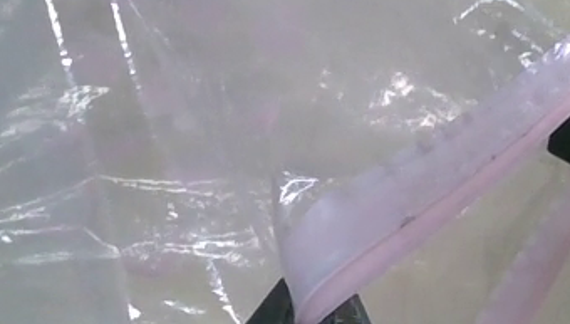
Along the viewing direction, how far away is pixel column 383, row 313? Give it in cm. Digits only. 36.4
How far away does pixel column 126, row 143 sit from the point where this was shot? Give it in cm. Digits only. 38.5
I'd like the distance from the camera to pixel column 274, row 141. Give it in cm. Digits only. 38.1
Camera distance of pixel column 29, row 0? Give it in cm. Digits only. 39.9
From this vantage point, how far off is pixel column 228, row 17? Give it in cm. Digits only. 38.9
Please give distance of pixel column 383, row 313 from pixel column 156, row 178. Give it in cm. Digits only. 13.6
